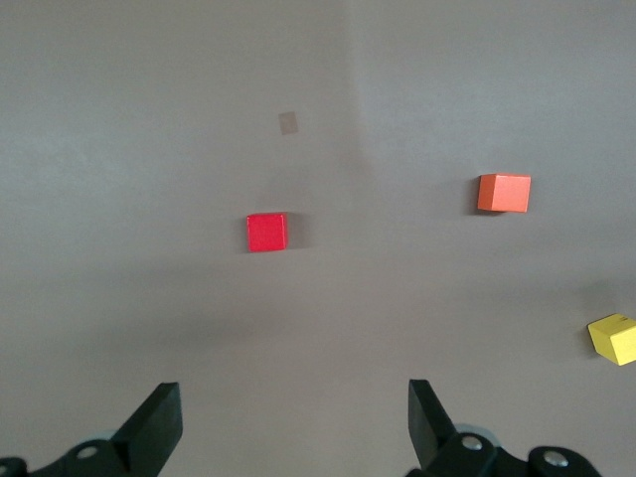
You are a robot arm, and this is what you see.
Prompt: How far back from the lens is the red block located at x=265, y=228 in centimeters? Roughly is fine.
Response: 51

Prompt: How broad is the red block located at x=265, y=228 in centimeters? Roughly is fine.
Response: 5

